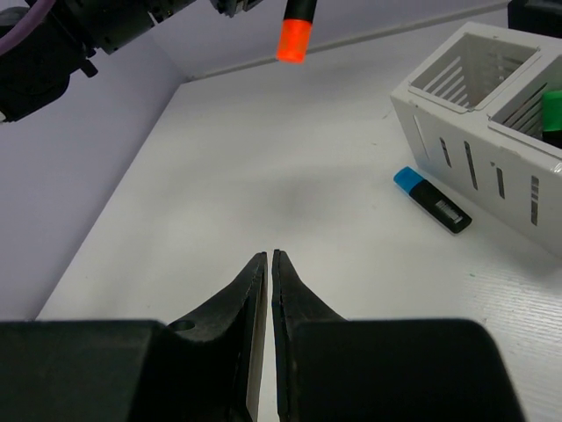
Q: At what distance from the camera does the orange-capped highlighter at (296, 33) appear?
A: about 29.4 cm
Q: Could you estimate how far the blue-capped highlighter at (430, 200) is from the camera?
A: about 38.6 cm
Q: Of the point at (226, 119) and the point at (297, 266), which sits deeper in the scene?
A: the point at (226, 119)
